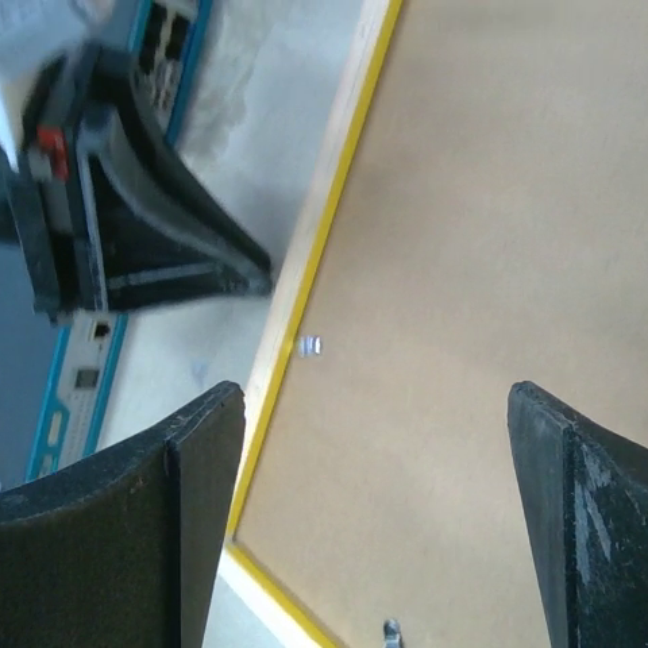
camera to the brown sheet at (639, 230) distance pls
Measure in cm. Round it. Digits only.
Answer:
20
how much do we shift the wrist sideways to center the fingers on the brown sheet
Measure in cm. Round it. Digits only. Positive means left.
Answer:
-9
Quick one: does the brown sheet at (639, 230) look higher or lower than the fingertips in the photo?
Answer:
higher
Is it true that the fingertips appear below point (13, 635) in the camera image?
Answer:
no
